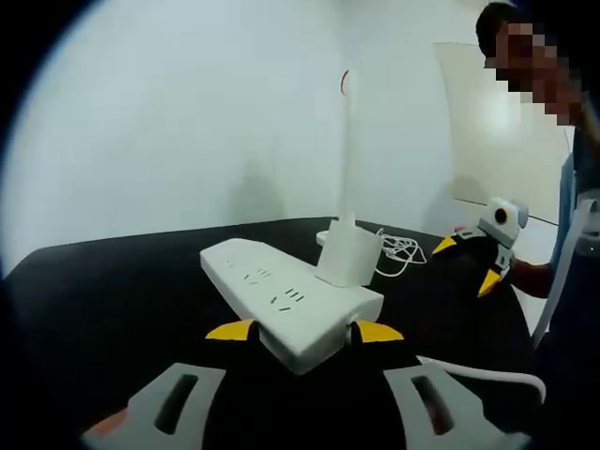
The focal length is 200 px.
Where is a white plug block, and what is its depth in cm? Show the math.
Position in the image: (351, 252)
Edges: (339, 286), (358, 228)
Span in the image = sqrt((358 - 339)^2 + (286 - 228)^2) = 61 px
Actual span: about 5.1 cm
Depth = focal length * actual span / span in the image = 200 * 5.1 / 61 = 16.7 cm
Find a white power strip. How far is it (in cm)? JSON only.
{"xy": [272, 288], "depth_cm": 15.7}
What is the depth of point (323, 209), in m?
0.862
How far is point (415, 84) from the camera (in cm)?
59.6
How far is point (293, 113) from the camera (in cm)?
64.8
